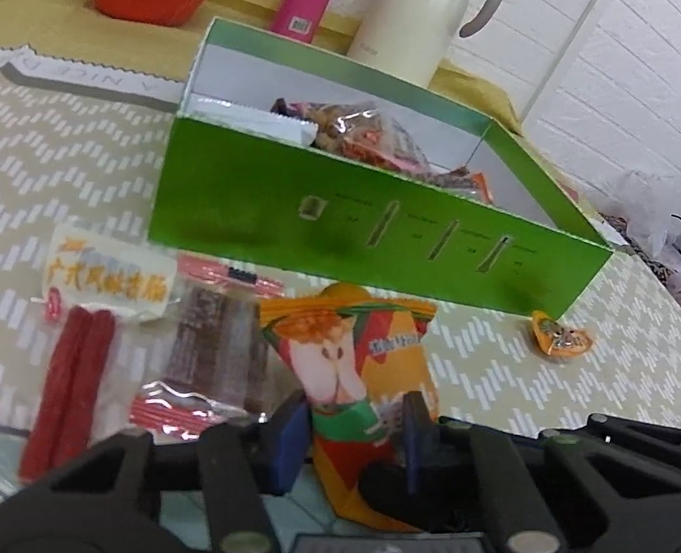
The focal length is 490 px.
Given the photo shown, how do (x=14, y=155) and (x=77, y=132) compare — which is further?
(x=77, y=132)

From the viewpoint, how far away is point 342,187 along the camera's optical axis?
0.735 ft

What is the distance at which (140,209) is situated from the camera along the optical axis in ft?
0.797

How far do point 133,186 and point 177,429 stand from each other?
152 millimetres

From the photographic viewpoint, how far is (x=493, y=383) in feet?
0.816

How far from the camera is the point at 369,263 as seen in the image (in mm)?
259

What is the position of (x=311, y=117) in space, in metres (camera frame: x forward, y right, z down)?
(0.320, -0.021, -0.107)

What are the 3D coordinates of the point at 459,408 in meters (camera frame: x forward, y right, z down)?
(0.225, 0.056, 0.064)

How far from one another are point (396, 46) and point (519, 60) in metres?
0.296

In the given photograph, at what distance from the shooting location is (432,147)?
44.9 cm

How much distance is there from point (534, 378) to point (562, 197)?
15.3cm

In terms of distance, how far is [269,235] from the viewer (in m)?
0.236

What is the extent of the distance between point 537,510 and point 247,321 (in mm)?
158

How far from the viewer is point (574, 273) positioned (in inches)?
11.62

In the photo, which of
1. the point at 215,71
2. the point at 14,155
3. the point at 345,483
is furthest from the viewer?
the point at 215,71

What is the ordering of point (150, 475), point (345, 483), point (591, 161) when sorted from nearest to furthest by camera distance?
point (150, 475), point (345, 483), point (591, 161)

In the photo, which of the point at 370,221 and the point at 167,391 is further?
the point at 370,221

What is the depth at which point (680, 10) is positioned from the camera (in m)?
0.717

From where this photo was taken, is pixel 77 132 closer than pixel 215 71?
Yes

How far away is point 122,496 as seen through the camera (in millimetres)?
71

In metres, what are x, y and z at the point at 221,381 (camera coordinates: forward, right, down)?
(0.178, -0.045, 0.039)

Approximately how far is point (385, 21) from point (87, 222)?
54.7cm

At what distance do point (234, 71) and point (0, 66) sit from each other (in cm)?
20.1
